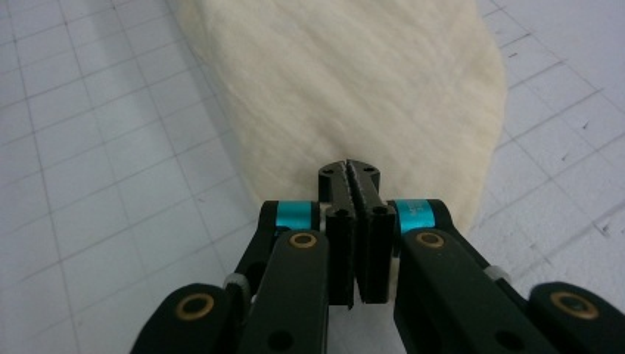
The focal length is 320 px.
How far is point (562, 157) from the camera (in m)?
0.12
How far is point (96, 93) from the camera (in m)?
0.14
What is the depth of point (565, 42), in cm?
14.6
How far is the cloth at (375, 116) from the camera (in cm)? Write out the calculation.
True size ≈ 11.2 cm
Opposite edges: (227, 116), (503, 116)
Apparent size = 503 - 227 = 276 px
Distance = focal length · true size / apparent size = 320 · 11.2 / 276 = 13.0 cm
